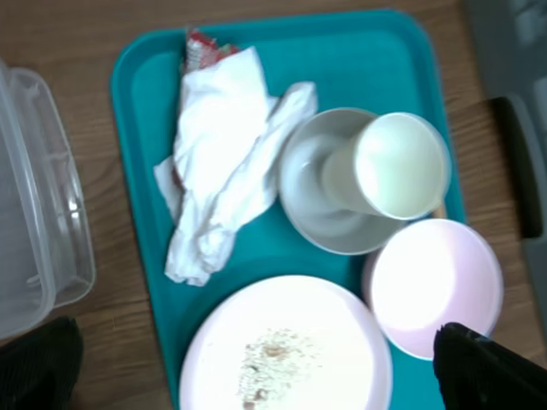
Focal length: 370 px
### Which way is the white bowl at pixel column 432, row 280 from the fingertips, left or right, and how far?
right 16.9 centimetres

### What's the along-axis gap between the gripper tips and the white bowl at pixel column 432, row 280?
22.2 centimetres

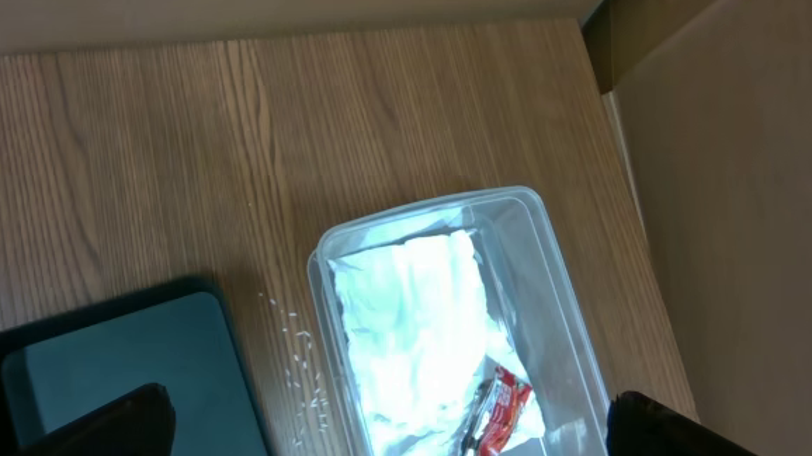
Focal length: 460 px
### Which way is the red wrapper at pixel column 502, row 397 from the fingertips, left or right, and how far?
right 8.9 centimetres

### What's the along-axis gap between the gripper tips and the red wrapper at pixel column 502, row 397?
21.2 centimetres

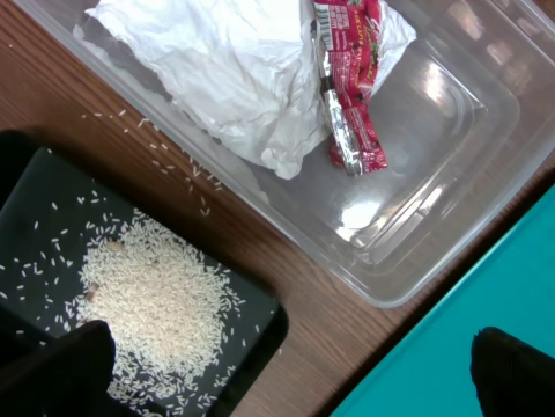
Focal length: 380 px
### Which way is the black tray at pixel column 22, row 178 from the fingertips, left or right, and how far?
left 23.2 centimetres

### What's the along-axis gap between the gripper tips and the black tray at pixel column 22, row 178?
22.6 centimetres

